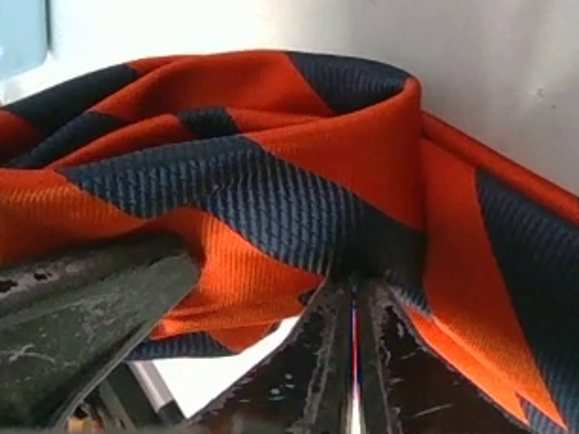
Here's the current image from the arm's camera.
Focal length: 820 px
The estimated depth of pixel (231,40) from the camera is 7.4 inches.
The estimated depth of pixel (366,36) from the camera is 5.8 inches.
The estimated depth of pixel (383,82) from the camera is 5.3 inches.
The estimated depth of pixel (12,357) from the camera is 4.4 inches.
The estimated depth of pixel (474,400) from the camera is 3.4 inches.
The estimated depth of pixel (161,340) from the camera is 5.7 inches.
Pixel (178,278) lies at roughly 5.0 inches from the camera.
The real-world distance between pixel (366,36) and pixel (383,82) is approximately 0.7 inches.
